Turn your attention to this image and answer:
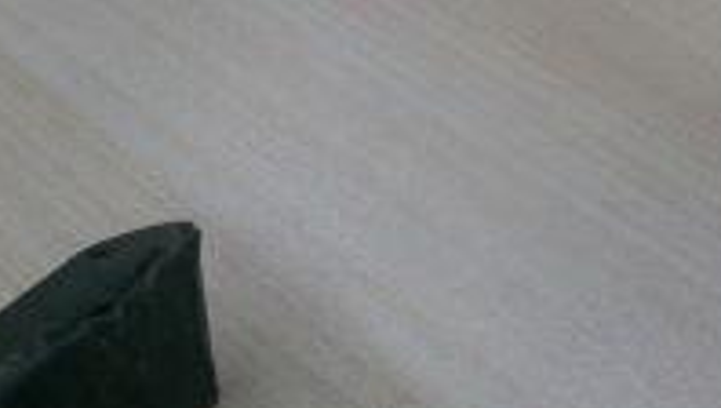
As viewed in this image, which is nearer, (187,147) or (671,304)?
(671,304)

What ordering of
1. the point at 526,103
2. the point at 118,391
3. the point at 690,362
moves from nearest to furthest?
the point at 118,391 < the point at 690,362 < the point at 526,103

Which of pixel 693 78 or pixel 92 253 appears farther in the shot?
pixel 693 78

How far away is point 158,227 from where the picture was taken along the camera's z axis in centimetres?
8.3

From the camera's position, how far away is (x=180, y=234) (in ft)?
0.262

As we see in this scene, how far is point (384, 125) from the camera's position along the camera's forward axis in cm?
11.8

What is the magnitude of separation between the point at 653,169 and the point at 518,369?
35mm

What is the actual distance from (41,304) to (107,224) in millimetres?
50

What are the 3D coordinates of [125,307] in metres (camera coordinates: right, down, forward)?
(-0.019, 0.009, 0.069)

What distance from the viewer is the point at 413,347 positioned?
0.335 ft

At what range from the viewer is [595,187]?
108 millimetres

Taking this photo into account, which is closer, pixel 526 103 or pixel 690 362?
pixel 690 362

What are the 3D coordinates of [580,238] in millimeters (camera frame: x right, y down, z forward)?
(30, 5, 105)

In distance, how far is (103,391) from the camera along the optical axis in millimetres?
68

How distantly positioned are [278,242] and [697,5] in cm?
7.4

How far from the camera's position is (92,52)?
132 mm

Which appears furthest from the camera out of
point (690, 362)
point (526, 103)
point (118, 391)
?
point (526, 103)

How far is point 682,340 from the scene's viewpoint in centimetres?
9.6

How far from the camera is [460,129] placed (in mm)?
115

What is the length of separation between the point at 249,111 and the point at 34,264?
3.6 cm

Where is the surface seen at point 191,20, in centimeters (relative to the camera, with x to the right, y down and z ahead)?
(-2.6, -2.9, 13.2)

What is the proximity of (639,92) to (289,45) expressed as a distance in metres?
0.054
